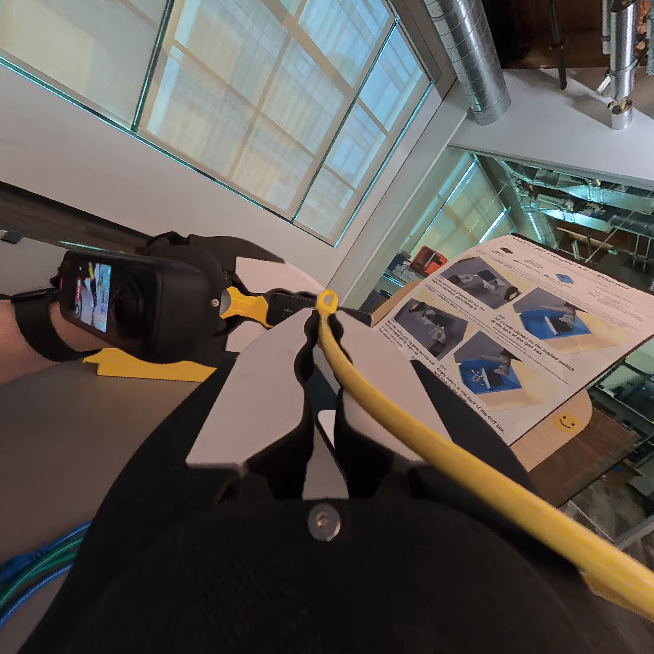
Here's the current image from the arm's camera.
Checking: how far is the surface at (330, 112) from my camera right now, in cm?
275.1cm or so.
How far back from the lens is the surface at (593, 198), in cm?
The depth is 292.6cm.
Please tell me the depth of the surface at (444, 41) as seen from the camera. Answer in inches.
It's about 89.0in away.
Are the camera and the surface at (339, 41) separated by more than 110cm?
yes
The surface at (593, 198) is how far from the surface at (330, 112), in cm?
288.5cm
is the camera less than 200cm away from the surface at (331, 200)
no
